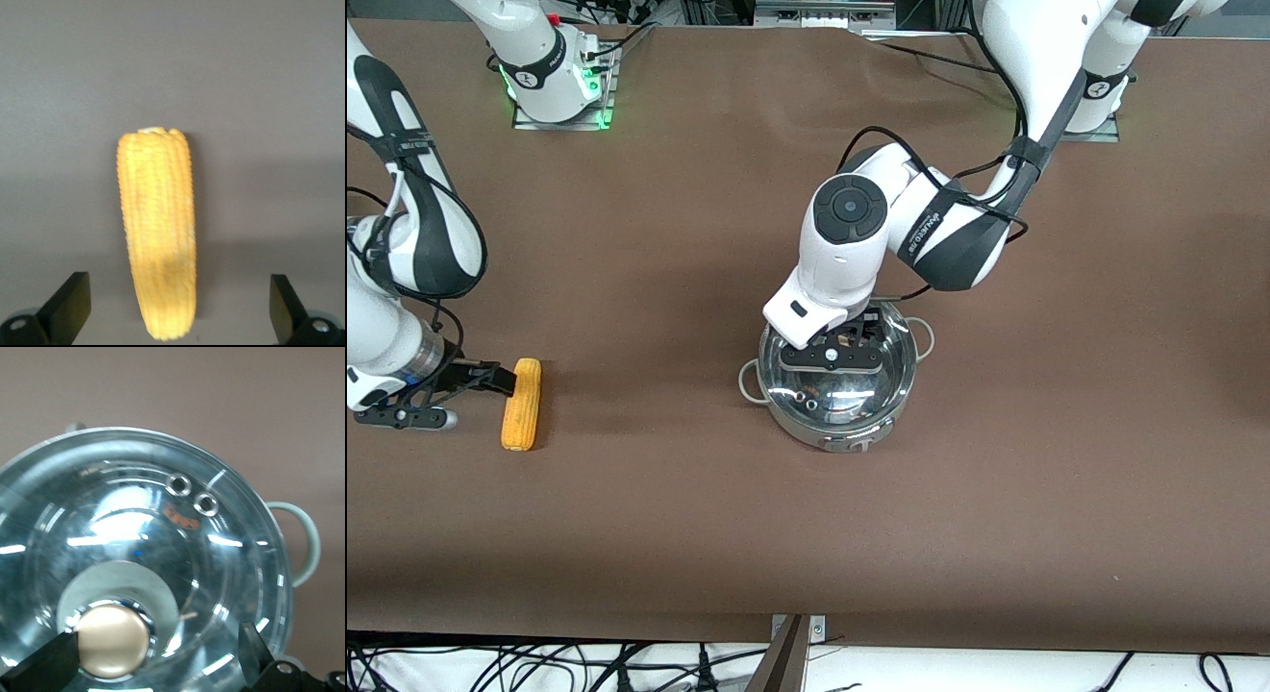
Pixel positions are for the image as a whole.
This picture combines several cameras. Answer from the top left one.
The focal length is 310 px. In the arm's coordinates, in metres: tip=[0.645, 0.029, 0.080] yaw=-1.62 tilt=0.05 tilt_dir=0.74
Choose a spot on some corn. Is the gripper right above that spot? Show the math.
Corn: pixel (157, 232)
Where the gripper would land: (189, 249)
Gap right in the image ≈ -0.020 m
Gap up in the image ≈ 0.015 m
Image right, in the arm's axes = (cos(yaw), sin(yaw)) = (cos(-1.62), sin(-1.62)) = (-0.049, -0.999)
Image up, in the arm's axes = (-sin(yaw), cos(yaw)) = (0.999, -0.049)
Move = gap right × image right + gap up × image up = -0.020 × (-0.049, -0.999) + 0.015 × (0.999, -0.049) = (0.016, 0.019) m
Target = tip + move = (0.645, 0.029) + (0.016, 0.019) = (0.661, 0.048) m
Distance to move = √(0.016² + 0.019²) = 0.025 m
Lined up (within 0.02 m)? 0.025 ≥ 0.02, so no
